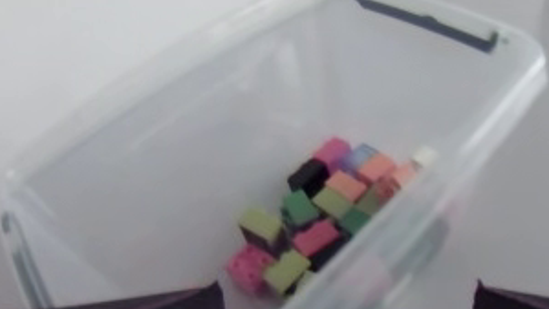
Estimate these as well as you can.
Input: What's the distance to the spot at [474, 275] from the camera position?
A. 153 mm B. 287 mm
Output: B. 287 mm
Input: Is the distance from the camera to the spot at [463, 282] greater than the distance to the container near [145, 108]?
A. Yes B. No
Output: A. Yes
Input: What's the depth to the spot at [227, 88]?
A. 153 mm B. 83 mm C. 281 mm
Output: C. 281 mm
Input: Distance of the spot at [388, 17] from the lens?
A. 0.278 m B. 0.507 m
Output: A. 0.278 m
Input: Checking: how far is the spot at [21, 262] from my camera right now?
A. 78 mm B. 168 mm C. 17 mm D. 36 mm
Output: B. 168 mm
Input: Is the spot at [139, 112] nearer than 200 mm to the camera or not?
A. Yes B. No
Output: B. No
